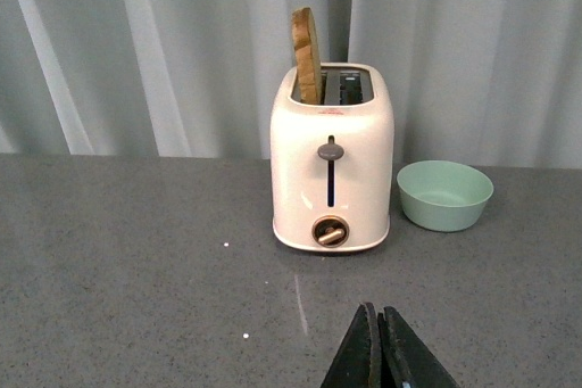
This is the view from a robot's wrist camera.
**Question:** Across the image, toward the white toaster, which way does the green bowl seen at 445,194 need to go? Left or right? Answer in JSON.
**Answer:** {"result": "left"}

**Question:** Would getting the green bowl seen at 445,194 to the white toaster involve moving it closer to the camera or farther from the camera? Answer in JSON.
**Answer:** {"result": "closer"}

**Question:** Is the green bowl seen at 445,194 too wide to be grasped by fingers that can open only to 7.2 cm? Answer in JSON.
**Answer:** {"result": true}

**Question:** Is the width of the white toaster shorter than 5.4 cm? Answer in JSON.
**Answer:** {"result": false}

